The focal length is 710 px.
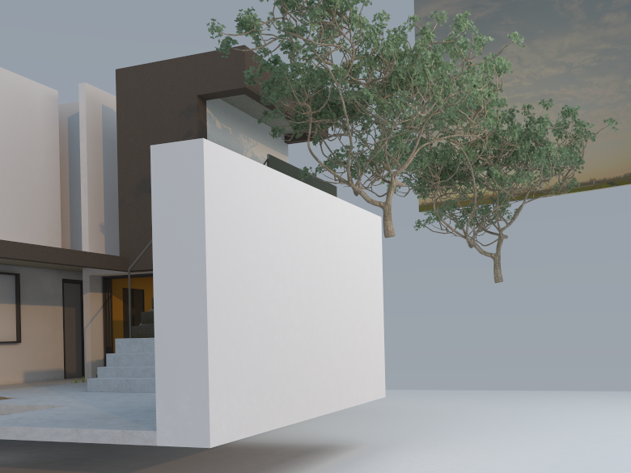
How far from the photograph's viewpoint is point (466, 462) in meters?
7.68

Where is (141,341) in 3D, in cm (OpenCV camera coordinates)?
(-250, 152, 1035)

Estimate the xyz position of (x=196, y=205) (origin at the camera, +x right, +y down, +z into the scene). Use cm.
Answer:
(-90, -23, 559)

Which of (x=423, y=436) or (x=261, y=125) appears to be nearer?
(x=423, y=436)

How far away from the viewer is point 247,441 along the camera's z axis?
388 inches

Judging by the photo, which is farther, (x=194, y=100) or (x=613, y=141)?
(x=613, y=141)

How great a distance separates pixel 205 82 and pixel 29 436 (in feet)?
27.5

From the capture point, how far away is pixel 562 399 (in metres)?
14.4

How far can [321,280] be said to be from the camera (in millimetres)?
7486

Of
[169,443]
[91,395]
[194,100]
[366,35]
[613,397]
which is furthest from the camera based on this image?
[613,397]

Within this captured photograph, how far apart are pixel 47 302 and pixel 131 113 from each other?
158 inches

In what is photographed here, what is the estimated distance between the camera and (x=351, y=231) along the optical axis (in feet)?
27.5

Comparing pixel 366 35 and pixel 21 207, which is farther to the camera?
pixel 21 207

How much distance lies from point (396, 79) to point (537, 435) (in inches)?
225

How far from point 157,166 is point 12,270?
8974 millimetres

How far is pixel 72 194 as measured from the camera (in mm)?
15613

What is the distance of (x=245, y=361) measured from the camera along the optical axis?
5909 mm

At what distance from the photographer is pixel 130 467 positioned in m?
8.06

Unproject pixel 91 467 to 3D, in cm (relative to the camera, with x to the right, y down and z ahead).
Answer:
(-259, 267, 814)

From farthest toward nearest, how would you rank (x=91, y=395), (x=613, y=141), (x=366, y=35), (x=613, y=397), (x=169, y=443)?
(x=613, y=141), (x=613, y=397), (x=366, y=35), (x=91, y=395), (x=169, y=443)

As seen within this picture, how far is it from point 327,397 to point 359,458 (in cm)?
130

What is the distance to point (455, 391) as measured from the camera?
16898mm

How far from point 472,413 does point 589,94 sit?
495 inches
